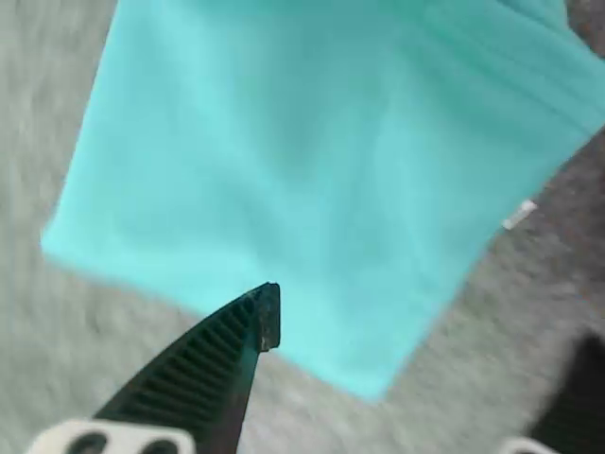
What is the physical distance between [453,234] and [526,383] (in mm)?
87

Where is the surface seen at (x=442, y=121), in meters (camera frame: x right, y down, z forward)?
(0.049, -0.040, 0.160)

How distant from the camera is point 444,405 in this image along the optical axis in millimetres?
210

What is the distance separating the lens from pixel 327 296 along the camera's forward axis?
0.628 feet

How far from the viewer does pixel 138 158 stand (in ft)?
0.565

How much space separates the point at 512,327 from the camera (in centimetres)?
19.2

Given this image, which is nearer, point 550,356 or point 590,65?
point 590,65

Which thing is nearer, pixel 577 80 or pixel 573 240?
pixel 577 80

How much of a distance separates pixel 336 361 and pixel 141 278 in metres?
0.099

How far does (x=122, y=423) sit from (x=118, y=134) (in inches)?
4.91

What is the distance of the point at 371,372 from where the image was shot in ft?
0.675

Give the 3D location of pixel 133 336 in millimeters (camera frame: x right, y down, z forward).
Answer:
(-85, 52, 205)

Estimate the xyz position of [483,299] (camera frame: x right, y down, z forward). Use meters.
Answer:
(0.075, 0.031, 0.187)

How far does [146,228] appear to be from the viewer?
183 mm

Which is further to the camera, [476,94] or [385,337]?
[385,337]

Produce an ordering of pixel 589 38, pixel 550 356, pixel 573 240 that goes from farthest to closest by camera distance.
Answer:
pixel 550 356, pixel 573 240, pixel 589 38

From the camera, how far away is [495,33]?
0.147 meters

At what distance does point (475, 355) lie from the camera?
0.650 ft

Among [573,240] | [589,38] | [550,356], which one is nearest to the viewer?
[589,38]

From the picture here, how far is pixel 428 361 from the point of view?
0.660 feet

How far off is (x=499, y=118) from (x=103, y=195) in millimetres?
160

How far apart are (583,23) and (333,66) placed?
0.086 m
